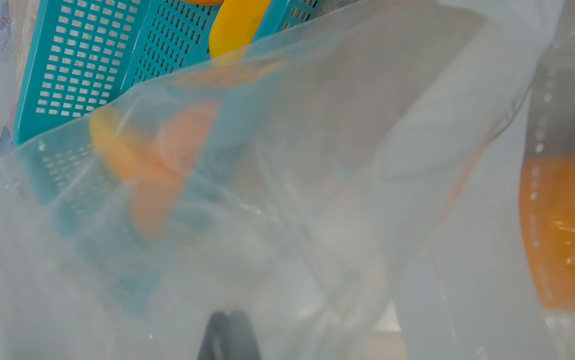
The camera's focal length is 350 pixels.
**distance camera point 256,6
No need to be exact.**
approximately 10 inches

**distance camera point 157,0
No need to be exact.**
approximately 15 inches

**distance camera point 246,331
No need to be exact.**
approximately 6 inches

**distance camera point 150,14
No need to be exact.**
approximately 15 inches

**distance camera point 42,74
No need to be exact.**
approximately 14 inches

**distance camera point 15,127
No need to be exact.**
approximately 14 inches

